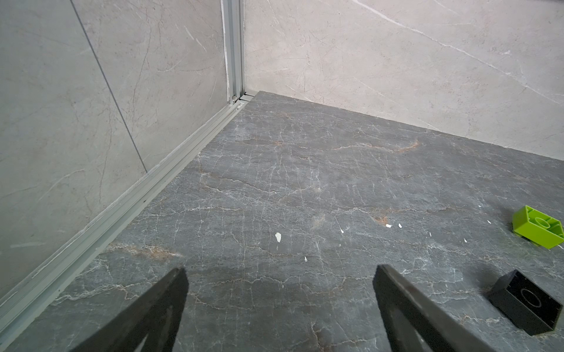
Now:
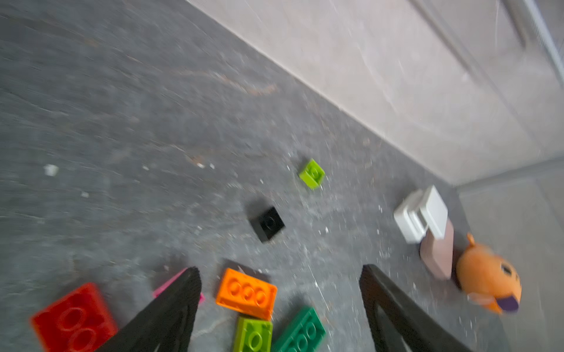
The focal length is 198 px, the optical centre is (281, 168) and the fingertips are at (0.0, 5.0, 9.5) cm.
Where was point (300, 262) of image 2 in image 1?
out of view
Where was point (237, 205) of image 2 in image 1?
[452, 273]
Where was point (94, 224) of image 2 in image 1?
[320, 290]
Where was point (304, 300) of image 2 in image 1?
out of view
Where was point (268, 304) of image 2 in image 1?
out of view
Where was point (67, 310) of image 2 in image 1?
out of view
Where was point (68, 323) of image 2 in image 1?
out of view
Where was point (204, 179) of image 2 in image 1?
[399, 240]
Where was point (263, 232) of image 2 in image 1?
[534, 315]
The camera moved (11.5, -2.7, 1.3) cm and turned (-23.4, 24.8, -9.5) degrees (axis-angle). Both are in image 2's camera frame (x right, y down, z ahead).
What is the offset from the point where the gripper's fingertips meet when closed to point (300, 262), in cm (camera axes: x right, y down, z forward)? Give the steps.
Match in image 1: out of view, so can't triangulate
Depth by eye: about 27.5 cm
Right of the camera: about 2.6 cm
Down from the camera: about 12.2 cm
From the fingertips = (right, down, depth) - fingertips = (2.6, 12.2, 27.5) - (0.0, 5.0, 9.5) = (2.6, 7.2, 18.0) cm
Would closing now pinch that exact spot? no
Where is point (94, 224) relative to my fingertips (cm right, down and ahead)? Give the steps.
Match in image 1: (320, 290)
Lens distortion: small
With the camera's turn undone = (320, 290) rotated by (23.4, -24.8, 9.5) degrees = (220, 195)
Shift in x = 220 - 94 = 126 px
Pixels from centre = 220 - 281 = -61 px
Depth = (focal length * move right - pixels from centre * move ahead) / shift = (198 * 11.5 - (-61) * 1.3) / 126 = (2277 - (-79.3)) / 126 = 2356.3 / 126 = 18.7 cm
Right of the camera: about -17.8 cm
Down from the camera: about 5.0 cm
From the fingertips = (right, down, depth) - fingertips = (-17.8, 5.0, 18.7) - (0.0, 5.0, 9.5) = (-17.8, 0.0, 9.2) cm
Would closing now pinch that exact spot? no
